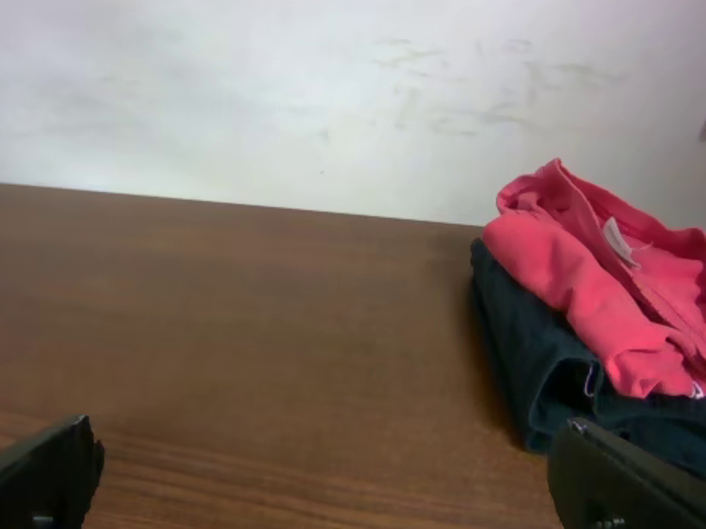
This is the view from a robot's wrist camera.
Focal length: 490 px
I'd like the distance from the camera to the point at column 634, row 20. approx. 513 millimetres
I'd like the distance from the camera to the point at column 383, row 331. approx. 420 millimetres
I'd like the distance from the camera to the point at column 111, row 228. approx. 550 millimetres
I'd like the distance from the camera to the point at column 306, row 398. approx. 345 millimetres
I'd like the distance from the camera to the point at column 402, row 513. approx. 273 millimetres
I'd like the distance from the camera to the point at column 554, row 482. approx. 97 millimetres
